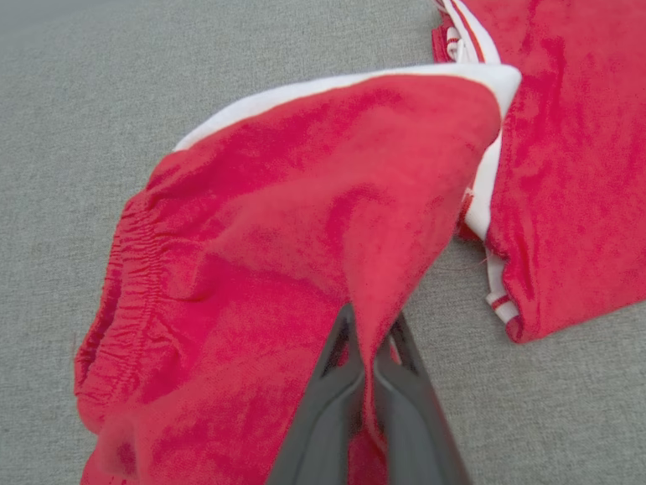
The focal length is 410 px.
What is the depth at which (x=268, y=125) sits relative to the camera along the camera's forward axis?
0.133 metres

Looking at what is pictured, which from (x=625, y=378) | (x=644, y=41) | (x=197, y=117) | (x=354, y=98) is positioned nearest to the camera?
(x=354, y=98)

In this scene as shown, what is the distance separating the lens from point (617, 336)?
0.153 m

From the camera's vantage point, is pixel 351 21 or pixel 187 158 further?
pixel 351 21

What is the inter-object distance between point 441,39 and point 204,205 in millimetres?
167

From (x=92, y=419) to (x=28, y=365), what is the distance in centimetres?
8.3

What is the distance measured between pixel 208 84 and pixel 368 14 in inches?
4.35

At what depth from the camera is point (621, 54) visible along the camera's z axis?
19.1cm

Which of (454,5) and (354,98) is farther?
(454,5)

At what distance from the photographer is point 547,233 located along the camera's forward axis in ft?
0.522

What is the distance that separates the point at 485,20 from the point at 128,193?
213 millimetres

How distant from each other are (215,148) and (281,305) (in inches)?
2.24

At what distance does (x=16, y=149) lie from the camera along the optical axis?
0.931 feet

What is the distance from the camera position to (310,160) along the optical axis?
0.132m

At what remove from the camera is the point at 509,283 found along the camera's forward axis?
15.3 centimetres

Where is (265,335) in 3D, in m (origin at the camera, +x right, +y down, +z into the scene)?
(-0.020, 0.033, 0.145)

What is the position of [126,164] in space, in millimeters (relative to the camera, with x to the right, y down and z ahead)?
(-112, -44, 252)

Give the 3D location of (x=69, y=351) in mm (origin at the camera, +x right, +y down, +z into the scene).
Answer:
(-121, 52, 205)

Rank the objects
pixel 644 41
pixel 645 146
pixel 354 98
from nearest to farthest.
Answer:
pixel 354 98 < pixel 645 146 < pixel 644 41

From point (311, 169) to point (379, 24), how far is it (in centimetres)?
17.8

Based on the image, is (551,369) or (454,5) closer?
(551,369)

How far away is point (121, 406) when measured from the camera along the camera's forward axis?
0.478 feet

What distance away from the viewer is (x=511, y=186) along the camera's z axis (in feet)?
0.560
